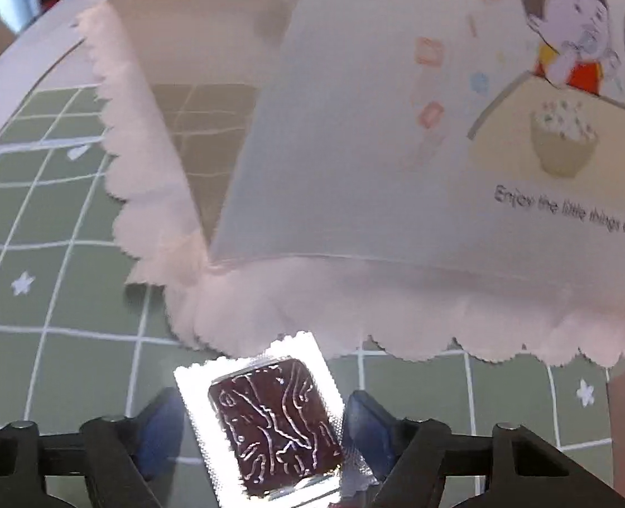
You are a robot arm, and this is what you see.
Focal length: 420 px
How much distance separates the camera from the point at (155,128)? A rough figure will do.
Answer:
24 centimeters.
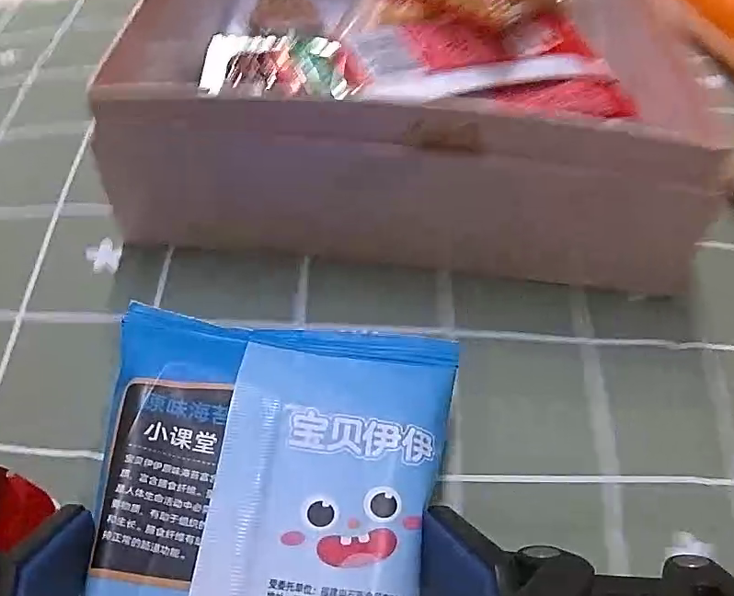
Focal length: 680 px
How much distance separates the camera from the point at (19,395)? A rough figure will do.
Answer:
20 centimeters.
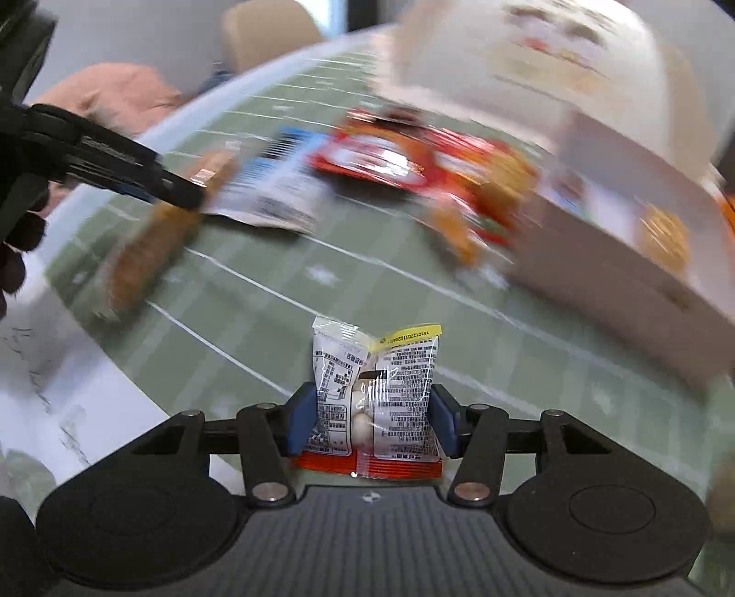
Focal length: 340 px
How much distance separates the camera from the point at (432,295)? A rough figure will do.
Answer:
21 centimeters.
